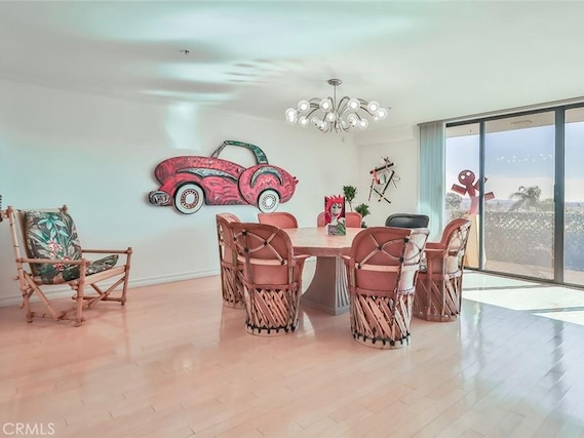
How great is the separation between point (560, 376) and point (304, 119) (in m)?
2.91

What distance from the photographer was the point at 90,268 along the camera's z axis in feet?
11.1

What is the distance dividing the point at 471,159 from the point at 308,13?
4.19 meters

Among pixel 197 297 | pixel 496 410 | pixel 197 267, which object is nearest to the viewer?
pixel 496 410

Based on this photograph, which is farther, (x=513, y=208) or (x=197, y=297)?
(x=513, y=208)

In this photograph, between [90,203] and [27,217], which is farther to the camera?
[90,203]

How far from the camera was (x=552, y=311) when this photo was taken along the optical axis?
3.37m

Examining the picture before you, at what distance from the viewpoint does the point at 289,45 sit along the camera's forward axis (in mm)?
2775

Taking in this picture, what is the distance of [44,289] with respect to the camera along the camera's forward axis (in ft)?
12.7

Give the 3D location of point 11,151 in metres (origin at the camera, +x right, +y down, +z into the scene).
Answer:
(-2.89, -0.70, 3.69)

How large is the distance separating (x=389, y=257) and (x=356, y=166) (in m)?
4.67

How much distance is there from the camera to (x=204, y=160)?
16.1 feet

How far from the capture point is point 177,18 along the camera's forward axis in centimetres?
239

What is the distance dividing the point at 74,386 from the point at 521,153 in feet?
18.7

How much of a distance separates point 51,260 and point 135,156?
176 cm

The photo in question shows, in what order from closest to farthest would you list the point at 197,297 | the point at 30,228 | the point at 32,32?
1. the point at 32,32
2. the point at 30,228
3. the point at 197,297

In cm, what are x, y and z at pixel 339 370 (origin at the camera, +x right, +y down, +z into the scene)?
(30, 97, 220)

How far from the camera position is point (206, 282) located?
4675 mm

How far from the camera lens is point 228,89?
3988 mm

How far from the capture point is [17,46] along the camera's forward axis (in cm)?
286

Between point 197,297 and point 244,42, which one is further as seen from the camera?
point 197,297

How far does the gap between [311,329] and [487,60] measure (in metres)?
2.82

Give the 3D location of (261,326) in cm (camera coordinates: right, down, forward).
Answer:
(-25, 87, 281)
